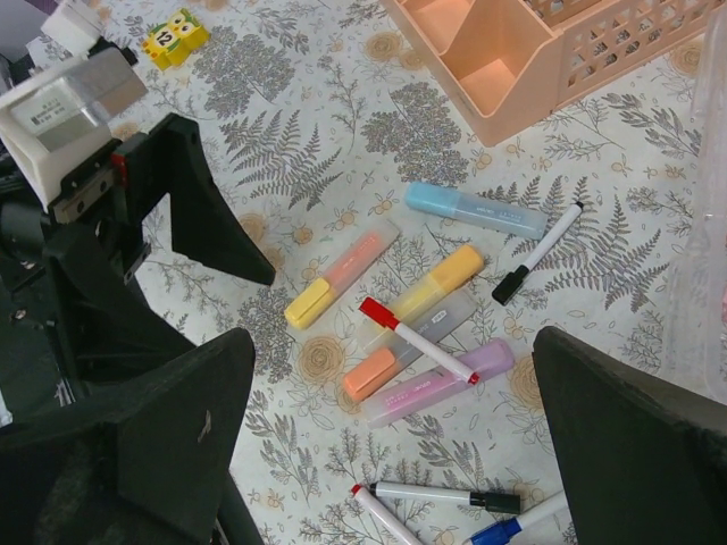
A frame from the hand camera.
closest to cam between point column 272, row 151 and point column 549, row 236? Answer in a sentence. Looking at point column 272, row 151 and point column 549, row 236, what sits nearer the lens is point column 549, row 236.
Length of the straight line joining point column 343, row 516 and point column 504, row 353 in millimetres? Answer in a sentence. A string stretched from point column 343, row 516 to point column 504, row 353 would measure 165 mm.
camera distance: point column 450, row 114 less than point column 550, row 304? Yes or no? No
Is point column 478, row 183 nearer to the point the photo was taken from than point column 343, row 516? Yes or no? No
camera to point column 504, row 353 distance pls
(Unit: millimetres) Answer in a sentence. The camera sees point column 504, row 353 at a depth of 347 mm.
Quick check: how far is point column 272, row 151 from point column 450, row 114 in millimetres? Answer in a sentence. From point column 272, row 151 to point column 450, row 114 it is 179 mm.
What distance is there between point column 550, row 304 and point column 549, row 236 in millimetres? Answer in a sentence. The estimated distance from point column 549, row 236 to point column 550, row 304 is 54 mm.
